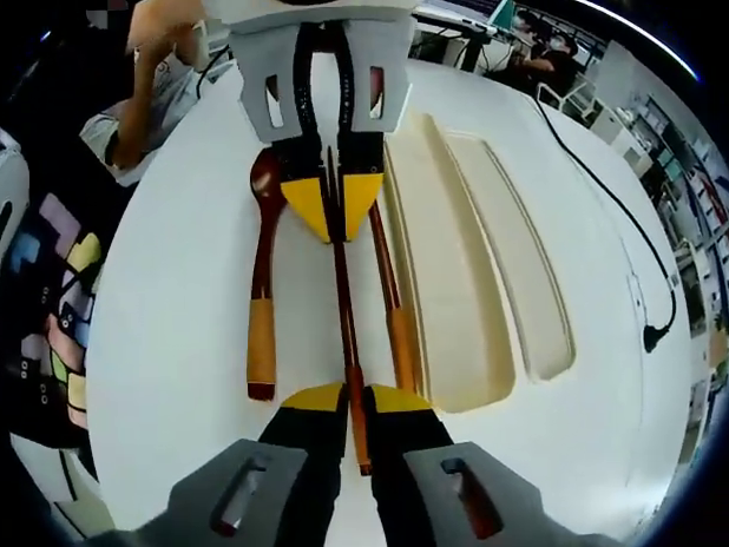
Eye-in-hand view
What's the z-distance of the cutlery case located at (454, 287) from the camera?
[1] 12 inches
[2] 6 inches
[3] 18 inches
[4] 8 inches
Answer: [2]
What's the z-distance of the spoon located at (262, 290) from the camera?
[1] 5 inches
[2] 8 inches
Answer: [1]
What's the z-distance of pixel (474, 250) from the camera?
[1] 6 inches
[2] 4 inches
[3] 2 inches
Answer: [1]
